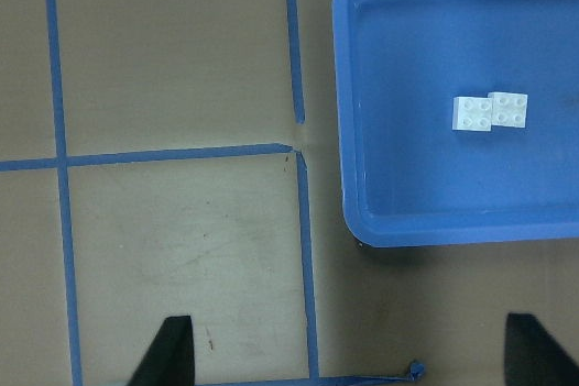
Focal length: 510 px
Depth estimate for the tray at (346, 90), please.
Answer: 0.481 m
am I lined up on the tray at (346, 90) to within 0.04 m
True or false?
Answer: false
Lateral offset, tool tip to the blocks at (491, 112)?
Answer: 0.160 m to the right
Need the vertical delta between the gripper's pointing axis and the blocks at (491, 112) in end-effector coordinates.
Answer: 0.046 m up
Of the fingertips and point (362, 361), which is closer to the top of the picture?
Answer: the fingertips
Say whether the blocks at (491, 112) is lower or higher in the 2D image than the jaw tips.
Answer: higher
